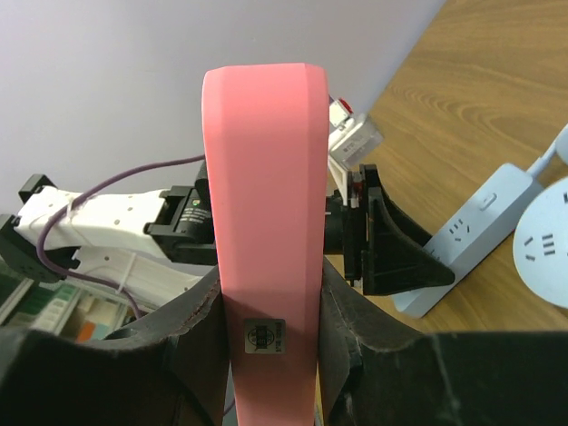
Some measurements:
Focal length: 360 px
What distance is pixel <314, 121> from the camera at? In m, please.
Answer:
0.086 metres
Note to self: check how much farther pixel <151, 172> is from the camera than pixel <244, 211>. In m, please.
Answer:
0.674 metres
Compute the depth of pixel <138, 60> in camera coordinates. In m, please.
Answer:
0.671 metres
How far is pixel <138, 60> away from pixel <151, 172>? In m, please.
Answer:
0.221 metres
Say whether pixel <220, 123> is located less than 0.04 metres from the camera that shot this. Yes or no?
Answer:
no
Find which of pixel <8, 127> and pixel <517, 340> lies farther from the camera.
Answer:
pixel <8, 127>
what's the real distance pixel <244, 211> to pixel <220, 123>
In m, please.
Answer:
0.024 metres
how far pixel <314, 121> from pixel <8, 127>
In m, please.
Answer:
0.822 metres
